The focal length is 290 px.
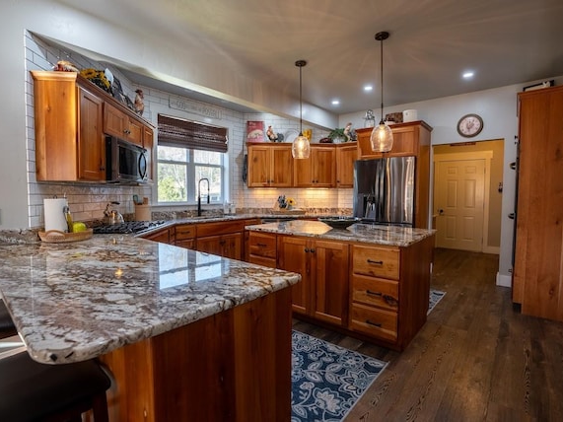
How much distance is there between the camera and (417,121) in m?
4.13

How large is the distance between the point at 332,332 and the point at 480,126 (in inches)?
144

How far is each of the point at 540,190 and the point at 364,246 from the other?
2.05 metres

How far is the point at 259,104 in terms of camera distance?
158 inches

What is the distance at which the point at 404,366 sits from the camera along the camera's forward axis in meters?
2.13

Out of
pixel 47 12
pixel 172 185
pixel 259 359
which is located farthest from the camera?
pixel 172 185

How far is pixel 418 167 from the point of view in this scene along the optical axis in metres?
4.15

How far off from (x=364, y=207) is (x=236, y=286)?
12.6ft

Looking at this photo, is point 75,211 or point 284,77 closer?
point 75,211

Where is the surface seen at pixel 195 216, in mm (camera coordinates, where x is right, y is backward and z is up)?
(-1335, -4558, -85)

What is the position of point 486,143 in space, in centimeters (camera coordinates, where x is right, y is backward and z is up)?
(414, -600, 136)

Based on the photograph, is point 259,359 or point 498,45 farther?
point 498,45

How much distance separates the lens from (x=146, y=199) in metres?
3.74

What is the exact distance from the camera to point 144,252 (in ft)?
5.56

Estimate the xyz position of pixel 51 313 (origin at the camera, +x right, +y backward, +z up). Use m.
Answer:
(-0.65, -0.82, -0.29)

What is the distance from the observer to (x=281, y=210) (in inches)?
207

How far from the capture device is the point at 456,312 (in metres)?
3.11

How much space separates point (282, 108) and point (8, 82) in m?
3.11

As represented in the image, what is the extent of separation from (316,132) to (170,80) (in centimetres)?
320

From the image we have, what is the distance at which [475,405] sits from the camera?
1737mm

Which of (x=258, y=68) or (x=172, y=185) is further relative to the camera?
(x=172, y=185)

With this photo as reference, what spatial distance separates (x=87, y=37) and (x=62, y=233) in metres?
1.59

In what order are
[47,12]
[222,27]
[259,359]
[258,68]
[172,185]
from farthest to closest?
[172,185]
[258,68]
[222,27]
[47,12]
[259,359]
